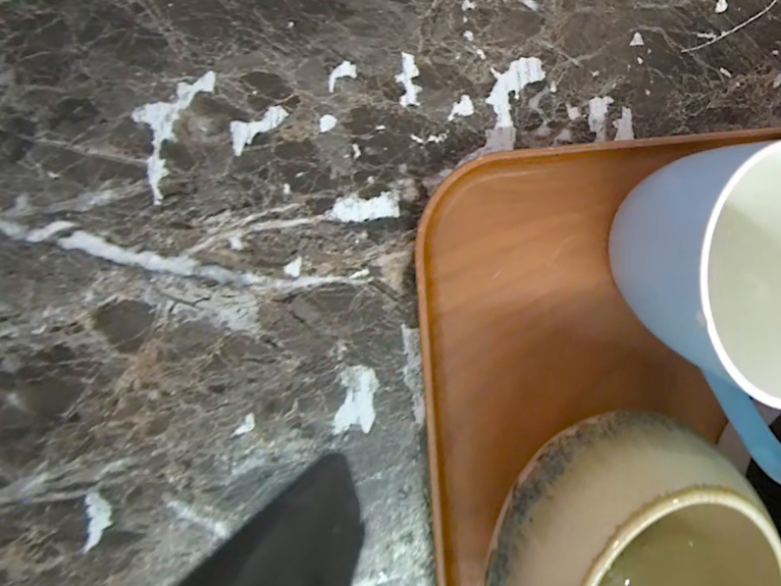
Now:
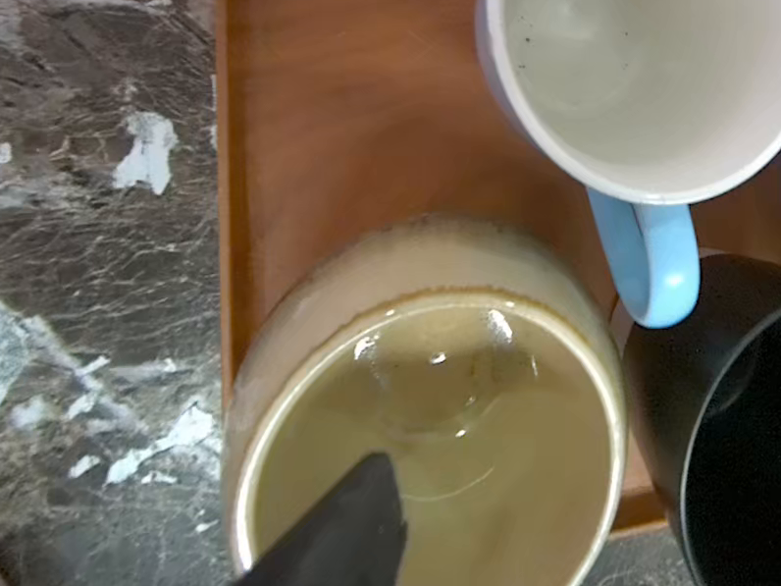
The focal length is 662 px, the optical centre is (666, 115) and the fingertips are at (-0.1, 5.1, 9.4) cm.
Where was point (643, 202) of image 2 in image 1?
out of view
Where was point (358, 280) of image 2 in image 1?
[596, 501]
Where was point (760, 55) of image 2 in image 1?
out of view
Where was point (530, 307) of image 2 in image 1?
[724, 494]
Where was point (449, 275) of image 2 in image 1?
[663, 483]
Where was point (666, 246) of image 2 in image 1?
out of view
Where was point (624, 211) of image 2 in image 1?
[765, 405]
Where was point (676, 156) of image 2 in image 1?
out of view
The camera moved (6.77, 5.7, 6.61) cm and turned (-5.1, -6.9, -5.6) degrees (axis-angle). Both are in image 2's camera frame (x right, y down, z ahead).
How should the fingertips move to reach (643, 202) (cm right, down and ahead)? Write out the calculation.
Same point in image 1: out of view, so can't triangulate
Estimated depth ~ 15.0 cm
Right of the camera ~ -0.5 cm
Down from the camera ~ 1.8 cm
Offset = (right, down, depth) - fingertips = (-0.5, 1.8, 15.0) - (-0.1, 5.1, 9.4) = (-0.4, -3.3, 5.6) cm
Is that point where the fingertips would close? no
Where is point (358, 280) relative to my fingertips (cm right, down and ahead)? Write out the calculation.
Same point in image 1: (596, 501)
Lens distortion: small
Without the rotation = (596, 501) rotated by (5.1, 6.9, 5.6) degrees = (645, 419)
Disparity in x = 645 - 358 = 287 px
Pixels from centre = 645 - 666 = -21 px
Depth = (focal length * move right - pixels from centre * move ahead) / disparity = (662 * 6.77 - (-21) * 6.61) / 287 = (4481.74 - (-138.81)) / 287 = 4620.55 / 287 = 16.1 cm
Right of the camera ~ -7.5 cm
Down from the camera ~ 3.7 cm
Offset = (right, down, depth) - fingertips = (-7.5, 3.7, 16.1) - (-0.1, 5.1, 9.4) = (-7.4, -1.4, 6.7) cm
Is that point where the fingertips would close? no
